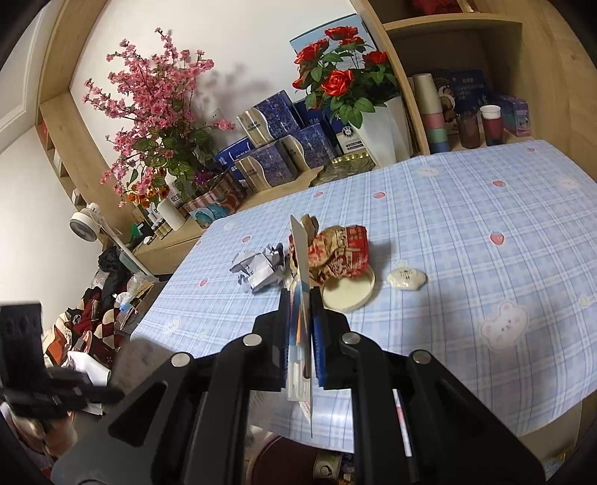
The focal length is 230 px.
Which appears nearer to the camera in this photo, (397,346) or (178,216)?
(397,346)

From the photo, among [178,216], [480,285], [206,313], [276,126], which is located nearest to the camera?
[480,285]

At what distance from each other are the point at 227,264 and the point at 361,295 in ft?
1.187

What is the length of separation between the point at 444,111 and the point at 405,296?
64.9 centimetres

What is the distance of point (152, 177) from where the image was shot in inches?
31.19

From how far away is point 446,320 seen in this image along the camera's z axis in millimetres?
215

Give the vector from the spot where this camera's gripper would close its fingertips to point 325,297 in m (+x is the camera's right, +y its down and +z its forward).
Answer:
(0.038, 0.050, 0.201)

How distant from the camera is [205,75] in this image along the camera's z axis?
83.2 cm

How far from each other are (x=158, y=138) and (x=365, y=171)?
1.033 meters

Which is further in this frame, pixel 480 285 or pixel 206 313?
pixel 206 313

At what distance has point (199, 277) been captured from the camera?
57.4 cm

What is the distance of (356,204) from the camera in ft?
1.600

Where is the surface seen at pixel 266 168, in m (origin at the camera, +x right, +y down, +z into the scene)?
(-0.127, -0.280, 0.871)

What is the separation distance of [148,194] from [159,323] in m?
0.942

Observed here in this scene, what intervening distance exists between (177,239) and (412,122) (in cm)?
116.3

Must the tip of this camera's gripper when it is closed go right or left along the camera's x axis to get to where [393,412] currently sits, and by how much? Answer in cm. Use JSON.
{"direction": "right", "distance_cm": 2.4}

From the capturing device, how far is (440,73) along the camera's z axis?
48.1 cm

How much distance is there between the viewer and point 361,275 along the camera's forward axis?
32.8cm

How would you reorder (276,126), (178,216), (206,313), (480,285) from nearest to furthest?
1. (480,285)
2. (206,313)
3. (276,126)
4. (178,216)

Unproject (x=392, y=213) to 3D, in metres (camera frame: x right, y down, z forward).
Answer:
(0.175, -0.048, 0.406)

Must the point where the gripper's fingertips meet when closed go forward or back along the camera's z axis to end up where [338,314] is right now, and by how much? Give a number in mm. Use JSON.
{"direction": "back", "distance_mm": 33}

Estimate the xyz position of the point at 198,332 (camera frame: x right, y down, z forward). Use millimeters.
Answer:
(-200, 184, 399)

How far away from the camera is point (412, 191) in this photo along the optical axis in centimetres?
42.7

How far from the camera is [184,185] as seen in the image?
3.700 ft

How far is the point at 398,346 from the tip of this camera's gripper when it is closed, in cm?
17.0

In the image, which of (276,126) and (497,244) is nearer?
(497,244)

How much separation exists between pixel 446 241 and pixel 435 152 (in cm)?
36.2
